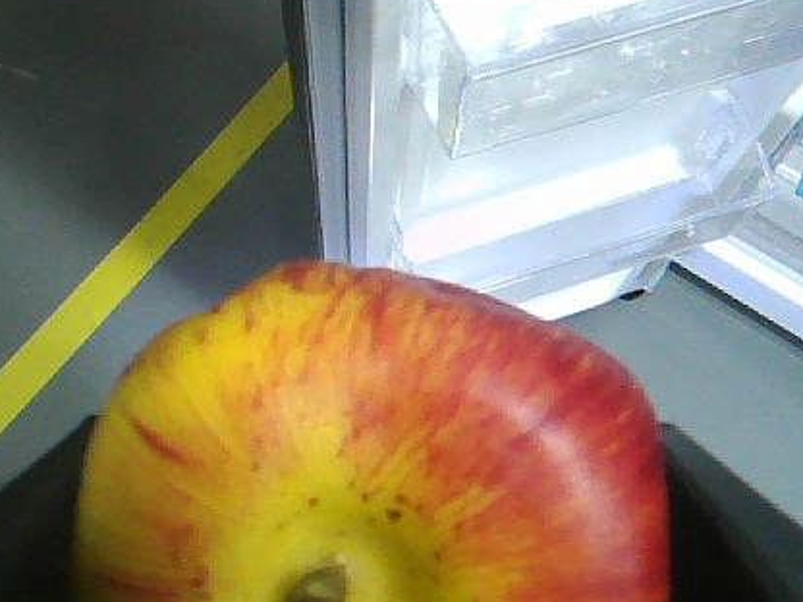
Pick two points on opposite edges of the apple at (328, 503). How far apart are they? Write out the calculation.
True span ≈ 6.1 cm
Endpoints: (78, 503), (664, 503)
Span in the image = 664 - 78 = 586 px
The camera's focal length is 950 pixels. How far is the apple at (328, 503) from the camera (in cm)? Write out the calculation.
Distance = focal length * true span / span in the image = 950 * 6.1 / 586 = 9.9 cm
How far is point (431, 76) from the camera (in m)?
0.474
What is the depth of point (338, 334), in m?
0.101
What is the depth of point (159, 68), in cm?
131.1
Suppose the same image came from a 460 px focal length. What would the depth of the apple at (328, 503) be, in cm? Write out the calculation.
Distance = focal length * true span / span in the image = 460 * 6.1 / 586 = 4.8 cm
